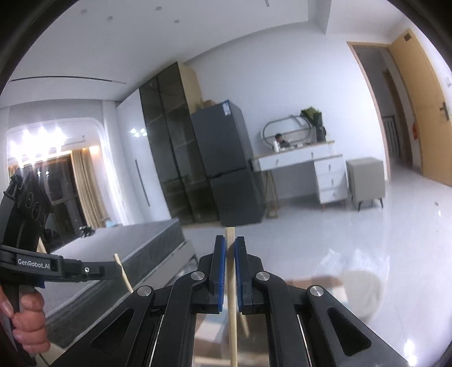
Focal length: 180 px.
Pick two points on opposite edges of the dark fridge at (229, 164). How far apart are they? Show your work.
True span: about 50.1 cm
Opposite edges: (206, 171), (250, 159)
Span in pixels = sqrt((250 - 206)^2 + (171 - 159)^2) = 46 px
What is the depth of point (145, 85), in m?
1.969
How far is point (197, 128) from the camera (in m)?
1.794
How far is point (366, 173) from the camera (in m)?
1.243
